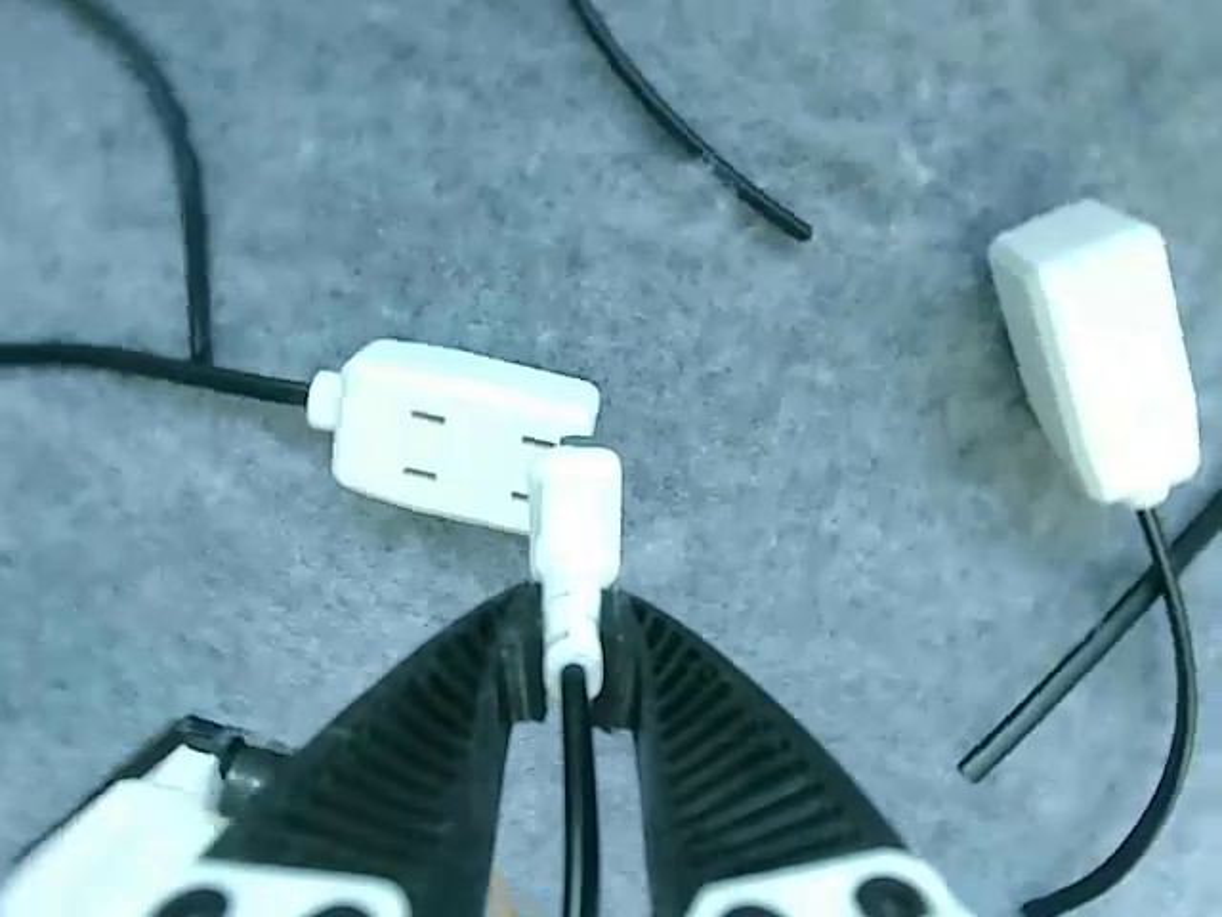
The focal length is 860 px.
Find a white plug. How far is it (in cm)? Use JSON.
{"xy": [1079, 272], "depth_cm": 13.6}
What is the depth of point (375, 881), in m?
0.08
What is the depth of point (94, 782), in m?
0.23
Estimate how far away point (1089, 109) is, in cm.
15.5
